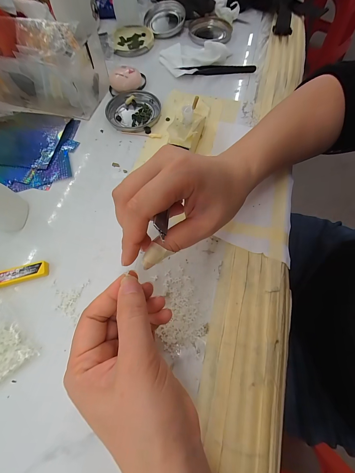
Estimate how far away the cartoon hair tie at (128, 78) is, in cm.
33.4
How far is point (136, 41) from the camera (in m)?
0.39
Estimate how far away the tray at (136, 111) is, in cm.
32.1
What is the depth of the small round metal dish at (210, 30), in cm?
40.1
